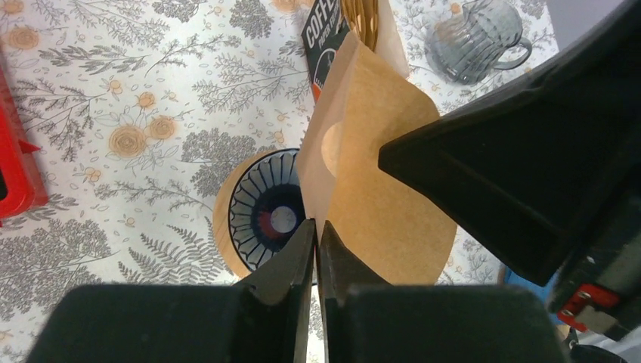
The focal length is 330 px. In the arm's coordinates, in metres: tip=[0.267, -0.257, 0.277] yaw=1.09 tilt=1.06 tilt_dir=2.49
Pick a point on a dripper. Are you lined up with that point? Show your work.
Dripper: at (264, 218)
Spot straight below the gripper: (273, 232)
Gap right in the image: about -0.009 m
Gap up in the image: about 0.010 m
Image right, in the arm's axes = (cos(yaw), sin(yaw)) = (cos(1.09), sin(1.09)) = (0.462, 0.887)
Image up, in the arm's axes = (-sin(yaw), cos(yaw)) = (-0.887, 0.462)
Move = gap right * image right + gap up * image up = -0.009 * (0.462, 0.887) + 0.010 * (-0.887, 0.462) = (-0.013, -0.003) m
Goal = tip + move = (0.267, -0.257) + (-0.013, -0.003) = (0.254, -0.260) m
Distance to move = sqrt((-0.013)^2 + (-0.003)^2) = 0.013 m
Lined up (within 0.02 m)? 0.013 < 0.02, so yes
